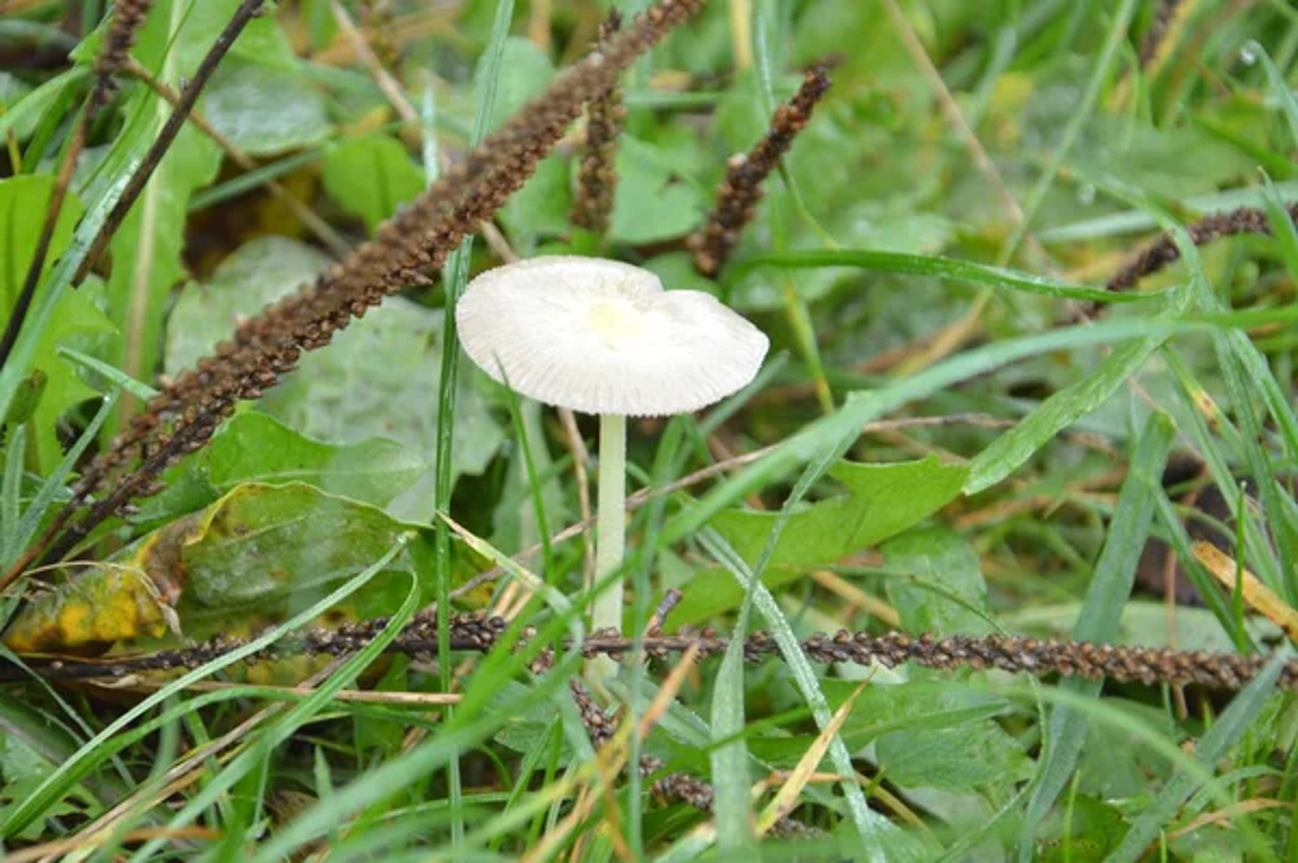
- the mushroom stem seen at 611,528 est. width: 0.004m
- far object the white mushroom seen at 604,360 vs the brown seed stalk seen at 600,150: The brown seed stalk
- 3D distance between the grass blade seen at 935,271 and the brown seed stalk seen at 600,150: 0.051m
